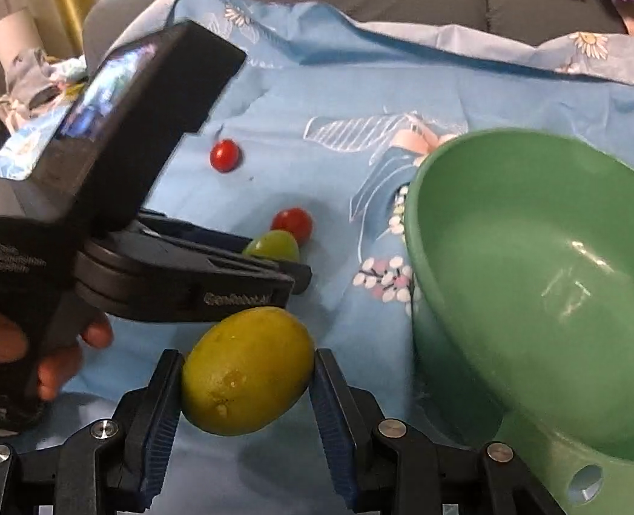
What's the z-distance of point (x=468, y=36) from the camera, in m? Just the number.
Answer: 0.454
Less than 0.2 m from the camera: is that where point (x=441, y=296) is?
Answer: yep
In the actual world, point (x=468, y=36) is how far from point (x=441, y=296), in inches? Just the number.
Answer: 20.1
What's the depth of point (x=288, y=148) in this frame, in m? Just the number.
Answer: 0.325
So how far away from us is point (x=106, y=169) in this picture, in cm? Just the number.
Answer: 9.4
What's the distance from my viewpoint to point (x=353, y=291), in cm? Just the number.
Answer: 20.6
